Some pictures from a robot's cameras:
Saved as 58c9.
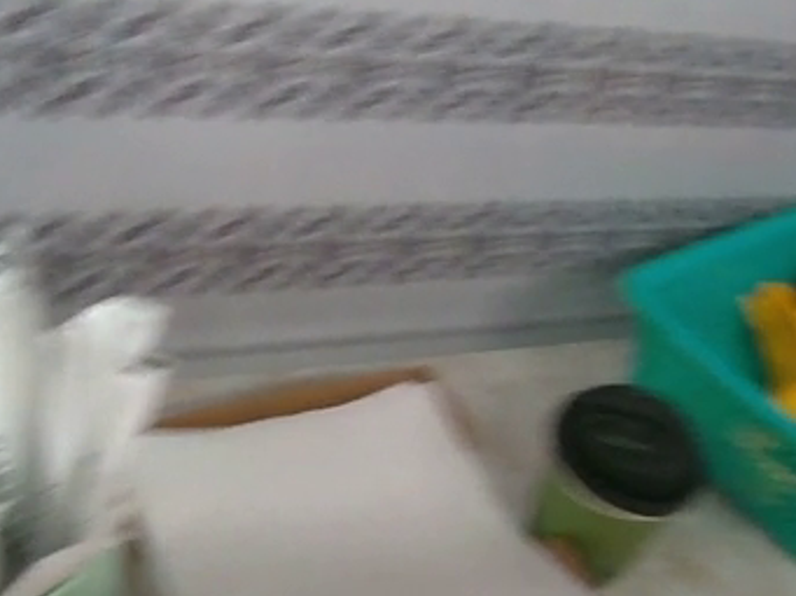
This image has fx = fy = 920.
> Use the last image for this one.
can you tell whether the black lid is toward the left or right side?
right
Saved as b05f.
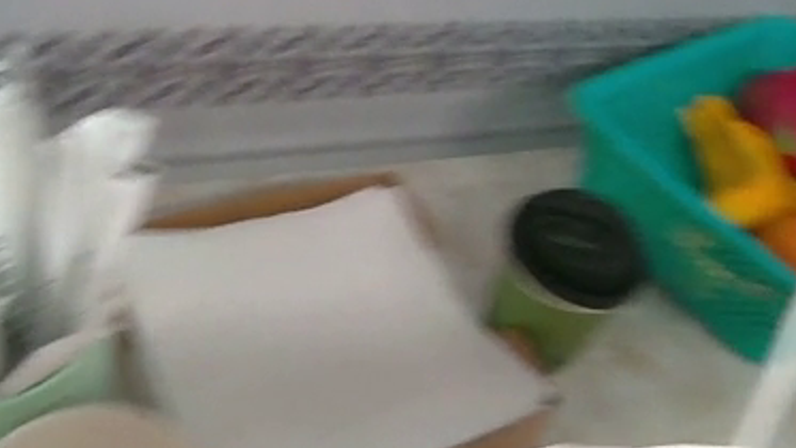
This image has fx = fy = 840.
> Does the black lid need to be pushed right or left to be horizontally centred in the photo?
left
